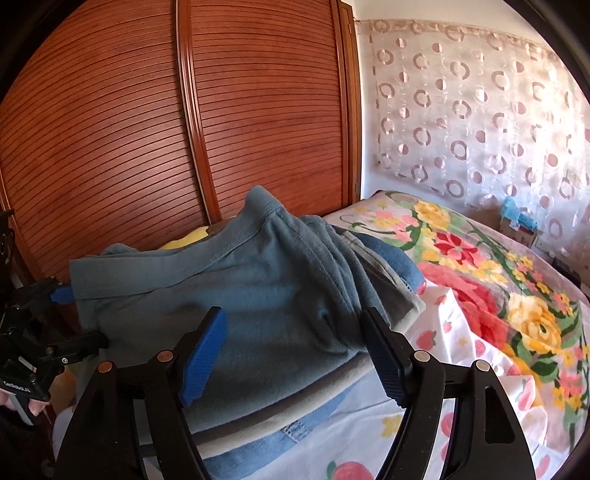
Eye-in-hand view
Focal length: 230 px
If I drew a straight line from the surface at x=423, y=205 to the surface at x=90, y=250, how long would it be?
The distance is about 142.5 cm.
Which sits in front relative to the camera, the surface at x=149, y=90 or the surface at x=409, y=204?
The surface at x=149, y=90 is nearer.
What distance separates the surface at x=374, y=165 from the camera?
Approximately 199.0 cm.
